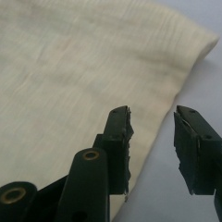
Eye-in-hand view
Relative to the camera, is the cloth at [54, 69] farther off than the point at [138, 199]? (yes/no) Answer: yes
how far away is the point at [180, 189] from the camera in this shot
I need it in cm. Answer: The camera is 14.0 cm from the point at [180, 189].
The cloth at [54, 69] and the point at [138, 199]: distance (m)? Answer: Roughly 0.151 m.
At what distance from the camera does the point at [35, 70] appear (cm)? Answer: 22.0 cm, roughly.
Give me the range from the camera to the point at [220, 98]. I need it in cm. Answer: Maybe 16.6 cm.
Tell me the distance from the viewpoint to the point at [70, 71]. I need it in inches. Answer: It's about 8.3 in away.
